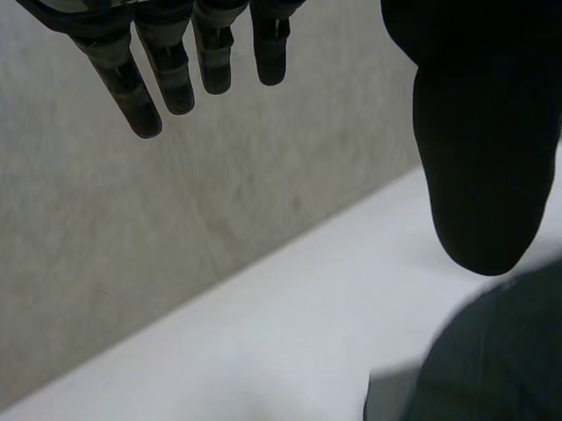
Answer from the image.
Pixel (271, 206) is more remote from the camera than the grey concrete wall at (133, 246) by 0.131 m.
Along the camera's viewing axis, pixel (326, 170) is 0.806 m out.
The difference in camera distance, pixel (399, 68) minus pixel (85, 296), is 0.335 m.
